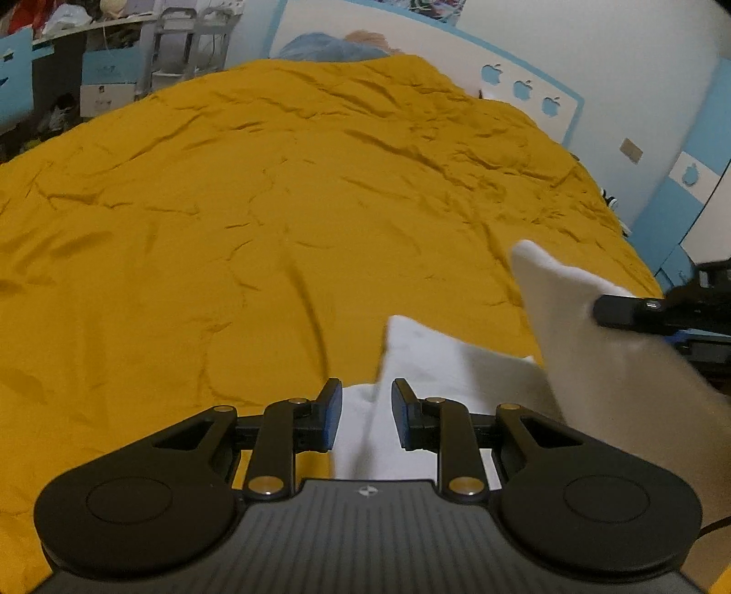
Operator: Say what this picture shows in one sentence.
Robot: A black robot gripper is held over a bed with a mustard-yellow cover and some pale cloth on top of it.
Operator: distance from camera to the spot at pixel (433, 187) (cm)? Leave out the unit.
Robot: 61.5
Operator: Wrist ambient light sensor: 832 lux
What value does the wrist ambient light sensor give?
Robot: The wrist ambient light sensor reads 832 lux.
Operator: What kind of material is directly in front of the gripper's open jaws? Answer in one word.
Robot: Fabric
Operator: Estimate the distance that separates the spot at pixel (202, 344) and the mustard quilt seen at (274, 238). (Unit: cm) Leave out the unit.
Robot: 15.7
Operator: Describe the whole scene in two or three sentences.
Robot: A bed with a rumpled mustard-yellow cover fills most of the view, and its white headboard has a light blue edge and blue apple shapes. Pale cloth lies on the bed near a black gripper in the foreground, with part of another black device by the raised cloth on the right. Shelves with various items stand against the wall at the upper left.
